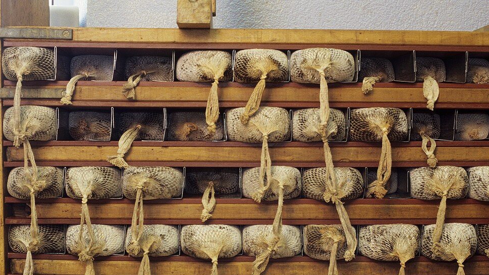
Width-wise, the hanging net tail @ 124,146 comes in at 0.1ft.
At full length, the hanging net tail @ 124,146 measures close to 0.3ft.
